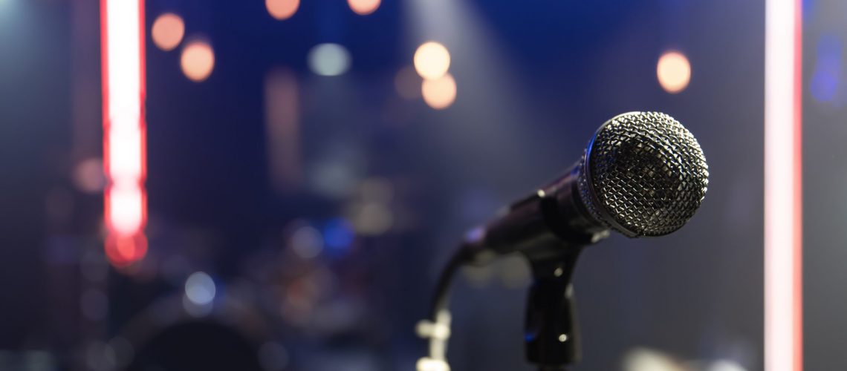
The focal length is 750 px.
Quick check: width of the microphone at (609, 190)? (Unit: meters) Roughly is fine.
0.04 meters
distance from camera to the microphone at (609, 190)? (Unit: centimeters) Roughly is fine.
31 centimeters
